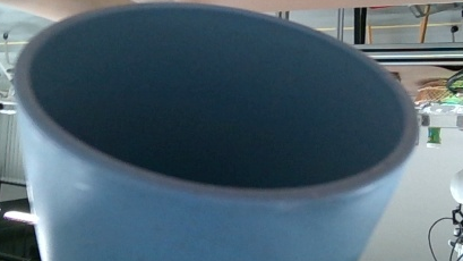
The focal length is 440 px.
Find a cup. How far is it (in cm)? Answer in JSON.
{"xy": [209, 192], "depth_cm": 6.4}
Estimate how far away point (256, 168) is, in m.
0.131
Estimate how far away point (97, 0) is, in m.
0.137
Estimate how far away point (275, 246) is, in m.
0.070
